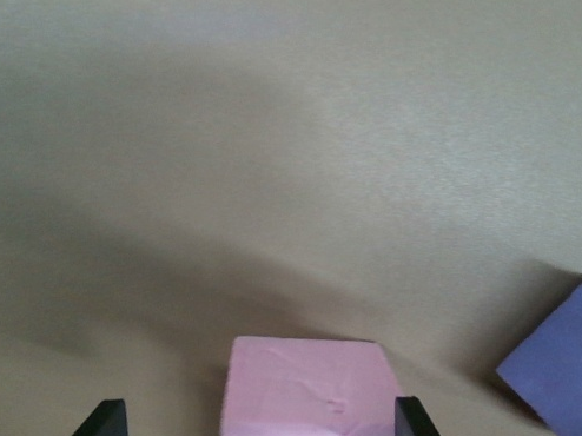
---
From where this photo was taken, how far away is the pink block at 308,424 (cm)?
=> 14.2 cm
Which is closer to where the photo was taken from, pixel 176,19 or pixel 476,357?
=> Pixel 176,19
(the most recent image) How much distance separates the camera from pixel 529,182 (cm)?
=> 18.9 cm
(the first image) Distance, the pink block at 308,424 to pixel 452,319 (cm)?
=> 9.1 cm
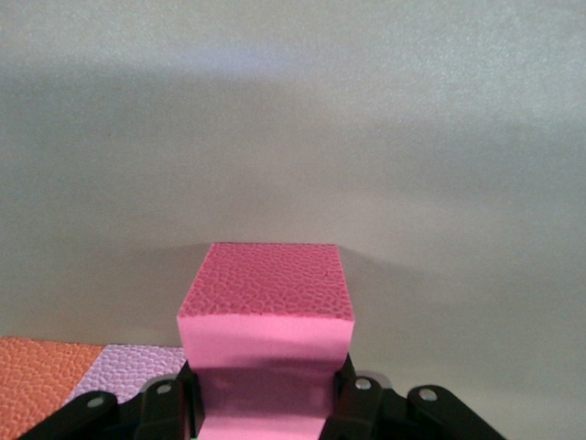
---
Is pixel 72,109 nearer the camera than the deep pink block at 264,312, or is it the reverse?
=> The deep pink block at 264,312
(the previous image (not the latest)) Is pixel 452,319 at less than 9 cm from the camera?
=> No
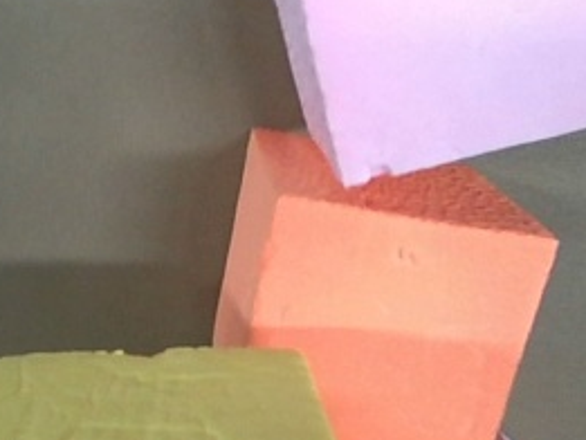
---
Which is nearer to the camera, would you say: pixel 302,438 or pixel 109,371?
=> Pixel 302,438
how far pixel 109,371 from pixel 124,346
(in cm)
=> 8.7 cm
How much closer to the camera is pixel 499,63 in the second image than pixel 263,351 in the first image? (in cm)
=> 4.4 cm
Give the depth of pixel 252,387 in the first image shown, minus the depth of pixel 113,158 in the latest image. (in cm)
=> -6.3 cm
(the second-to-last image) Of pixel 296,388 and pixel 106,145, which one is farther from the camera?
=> Pixel 106,145
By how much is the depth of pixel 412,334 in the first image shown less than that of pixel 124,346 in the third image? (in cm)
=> 3.8 cm
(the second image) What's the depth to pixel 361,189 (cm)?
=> 15.9 cm
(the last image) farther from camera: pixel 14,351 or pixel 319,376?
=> Pixel 14,351
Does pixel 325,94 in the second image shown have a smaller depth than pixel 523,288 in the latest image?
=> Yes
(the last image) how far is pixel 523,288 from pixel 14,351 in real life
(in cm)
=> 13.6 cm
